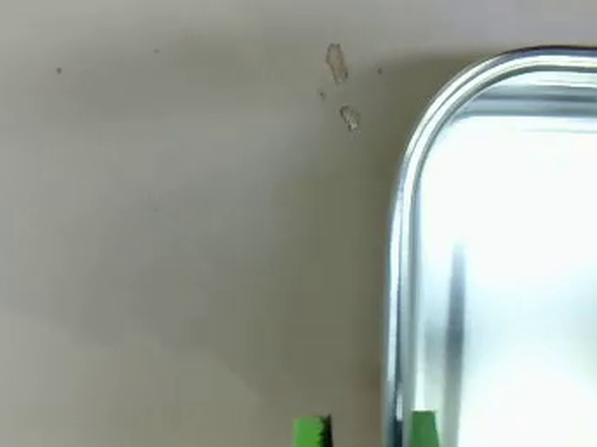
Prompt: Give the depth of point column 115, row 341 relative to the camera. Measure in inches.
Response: Looks like 6.6 in.

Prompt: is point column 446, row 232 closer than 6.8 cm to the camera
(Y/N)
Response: N

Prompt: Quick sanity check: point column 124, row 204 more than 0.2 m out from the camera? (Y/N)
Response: N

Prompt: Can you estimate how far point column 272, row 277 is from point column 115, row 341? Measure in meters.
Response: They're about 0.047 m apart.

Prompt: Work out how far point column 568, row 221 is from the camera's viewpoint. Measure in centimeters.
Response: It's roughly 15.8 cm from the lens.

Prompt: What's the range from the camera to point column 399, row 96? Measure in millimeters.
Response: I'd say 156 mm.

